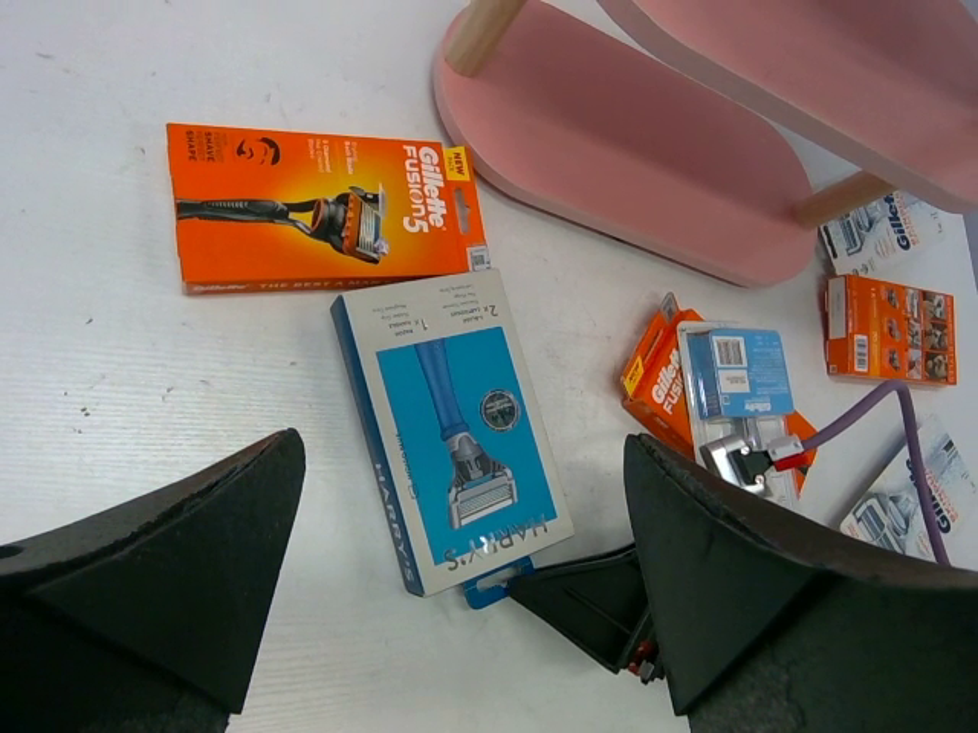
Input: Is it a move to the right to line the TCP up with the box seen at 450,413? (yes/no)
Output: No
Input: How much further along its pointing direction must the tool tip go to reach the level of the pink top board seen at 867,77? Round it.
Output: The remaining forward travel before the fingers are even with the pink top board seen at 867,77 is 12 inches.
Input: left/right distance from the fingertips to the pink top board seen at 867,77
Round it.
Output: The horizontal offset in the image from the tool tip to the pink top board seen at 867,77 is 9 inches right.
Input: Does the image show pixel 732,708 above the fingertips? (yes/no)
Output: No.
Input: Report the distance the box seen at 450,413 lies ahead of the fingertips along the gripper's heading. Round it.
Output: Along the tool axis, the box seen at 450,413 sits beyond the tool tip by 5 inches.
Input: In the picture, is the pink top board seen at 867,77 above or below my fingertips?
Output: In the picture, the pink top board seen at 867,77 is above the fingertips.
